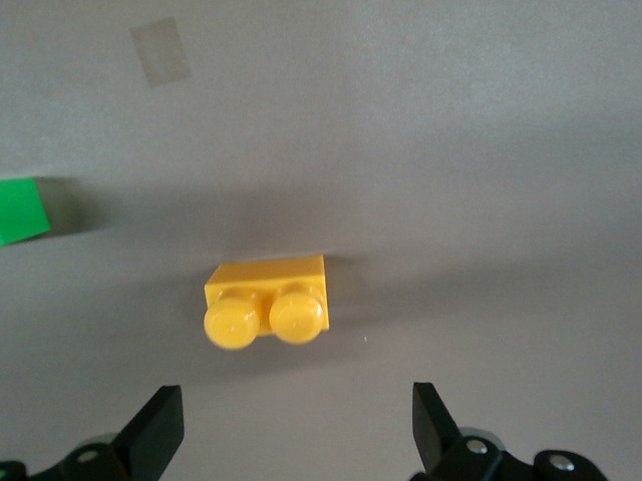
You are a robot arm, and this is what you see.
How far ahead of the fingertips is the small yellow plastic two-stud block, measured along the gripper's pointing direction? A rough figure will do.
Approximately 40 millimetres.
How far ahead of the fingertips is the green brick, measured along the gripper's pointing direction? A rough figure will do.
Approximately 45 millimetres.
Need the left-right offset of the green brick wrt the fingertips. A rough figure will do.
Approximately 148 millimetres to the left.
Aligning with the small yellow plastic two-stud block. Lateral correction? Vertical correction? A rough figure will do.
That's 22 millimetres to the left and 31 millimetres up.
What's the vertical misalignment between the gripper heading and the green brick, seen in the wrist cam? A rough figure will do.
About 73 millimetres up.
